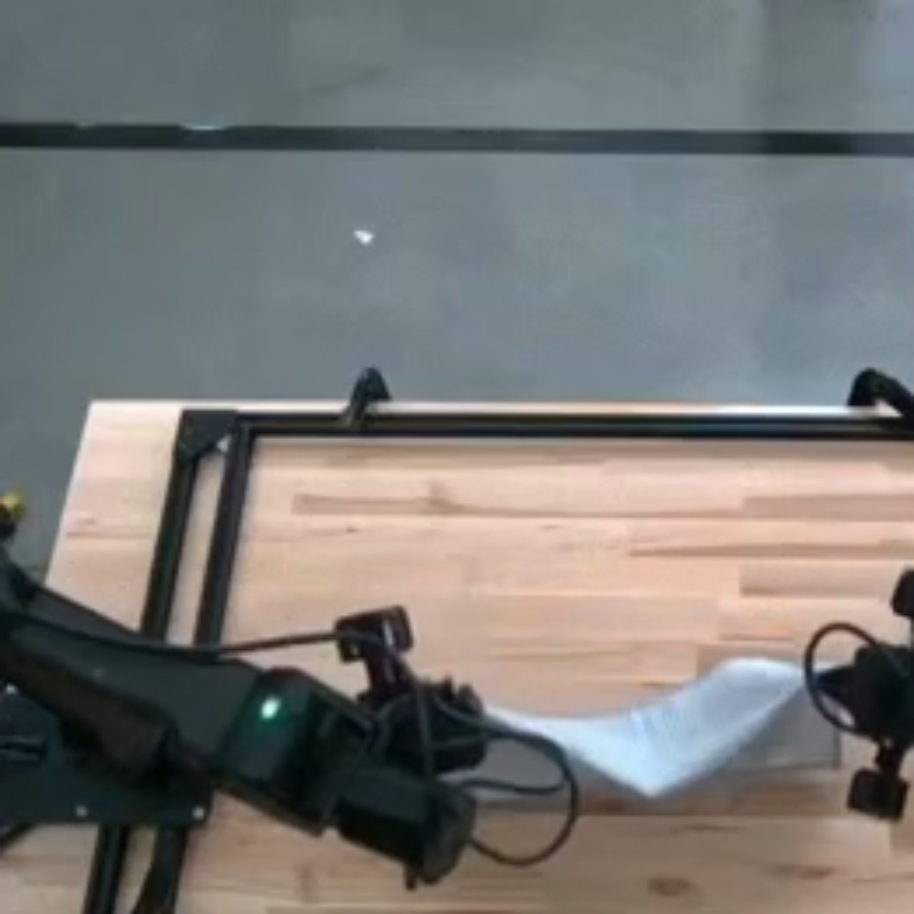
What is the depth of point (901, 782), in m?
0.824
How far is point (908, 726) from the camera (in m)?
0.763
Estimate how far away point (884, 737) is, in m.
0.758
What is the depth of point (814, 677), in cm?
89.1
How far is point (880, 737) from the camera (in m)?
0.760
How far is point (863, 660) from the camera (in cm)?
78.1
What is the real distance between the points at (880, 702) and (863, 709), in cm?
1.3
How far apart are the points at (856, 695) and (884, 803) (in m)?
0.093
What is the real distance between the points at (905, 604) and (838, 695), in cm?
9.0
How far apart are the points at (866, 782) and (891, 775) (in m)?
0.021
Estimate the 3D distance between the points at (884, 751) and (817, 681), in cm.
9.2
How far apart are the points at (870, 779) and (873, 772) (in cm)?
0.6
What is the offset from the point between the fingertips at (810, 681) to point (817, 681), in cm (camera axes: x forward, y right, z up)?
-0.5, 0.5, 0.0
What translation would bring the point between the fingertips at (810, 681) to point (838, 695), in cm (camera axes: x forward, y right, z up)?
-3.4, 1.6, -0.8
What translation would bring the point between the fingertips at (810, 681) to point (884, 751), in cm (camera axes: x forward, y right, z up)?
-7.4, 4.2, -4.7
